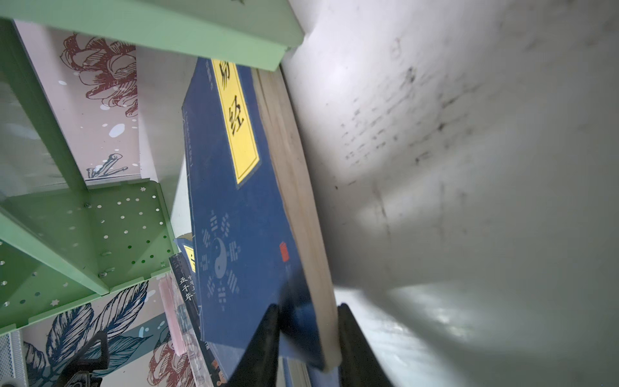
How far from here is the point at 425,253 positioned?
0.07 metres

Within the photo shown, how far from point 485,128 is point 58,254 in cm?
30.7

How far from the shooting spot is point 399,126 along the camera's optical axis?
74mm

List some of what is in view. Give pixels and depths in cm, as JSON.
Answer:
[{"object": "book", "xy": [240, 200], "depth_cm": 11.5}]

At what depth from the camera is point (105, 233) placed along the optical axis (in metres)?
0.41

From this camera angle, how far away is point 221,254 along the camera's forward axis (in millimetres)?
136

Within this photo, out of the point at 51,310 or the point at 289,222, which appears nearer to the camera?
the point at 289,222

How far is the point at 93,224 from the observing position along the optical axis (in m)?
0.41

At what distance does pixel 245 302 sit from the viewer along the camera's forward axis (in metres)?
0.11

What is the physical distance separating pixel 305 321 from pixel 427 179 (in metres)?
0.06

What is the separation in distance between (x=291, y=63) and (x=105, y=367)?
0.65 metres

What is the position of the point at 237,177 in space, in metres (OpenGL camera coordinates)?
(-0.038, 0.006, -0.117)

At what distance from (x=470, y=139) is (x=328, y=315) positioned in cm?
7.0

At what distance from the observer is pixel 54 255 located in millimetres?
186

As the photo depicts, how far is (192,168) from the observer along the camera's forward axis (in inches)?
7.01

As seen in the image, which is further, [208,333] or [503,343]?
[208,333]

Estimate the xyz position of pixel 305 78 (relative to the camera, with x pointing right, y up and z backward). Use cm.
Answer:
(-0.1, 4.9, -10.2)
